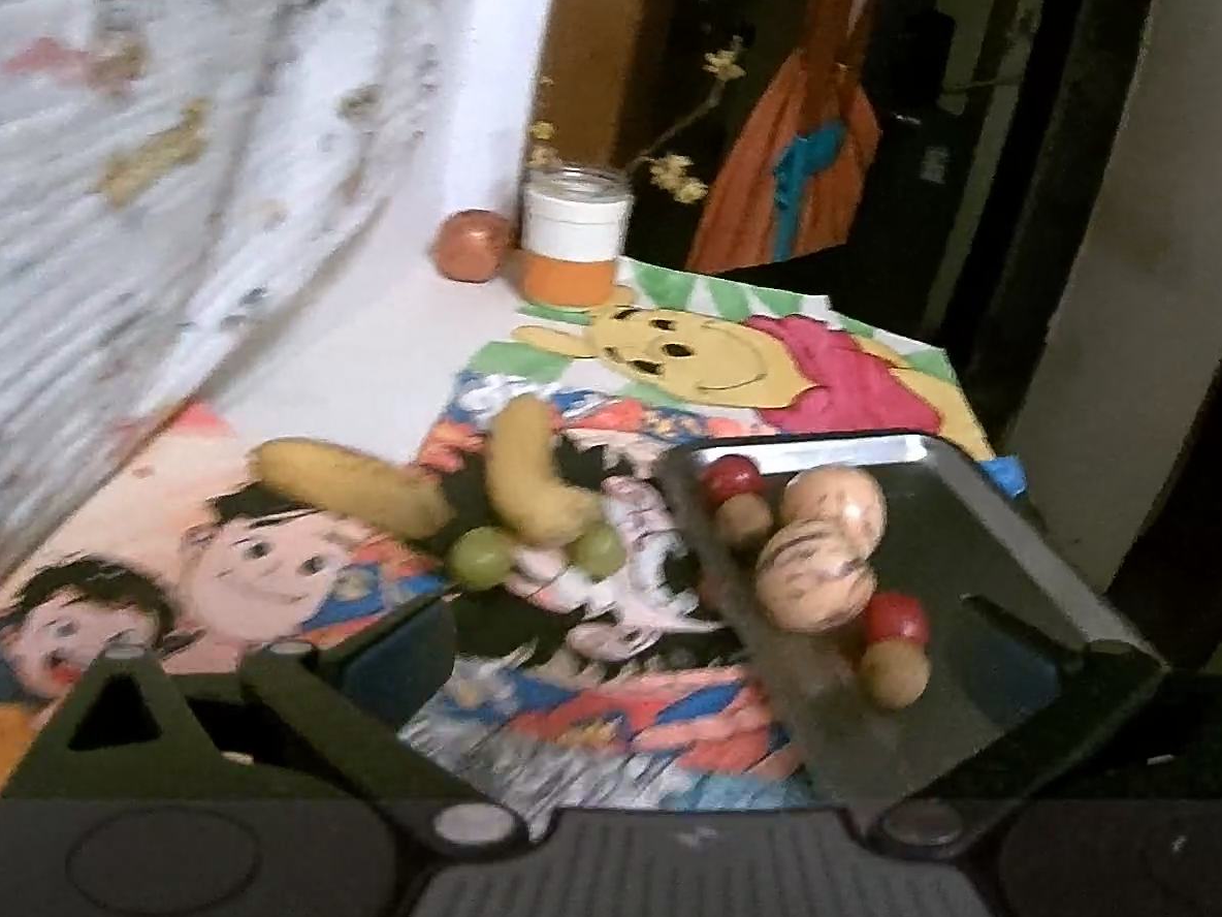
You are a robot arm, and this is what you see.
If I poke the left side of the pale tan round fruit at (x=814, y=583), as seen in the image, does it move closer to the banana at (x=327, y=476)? no
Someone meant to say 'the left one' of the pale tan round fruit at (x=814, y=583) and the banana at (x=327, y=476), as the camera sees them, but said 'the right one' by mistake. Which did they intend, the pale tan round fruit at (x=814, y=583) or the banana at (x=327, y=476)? the banana
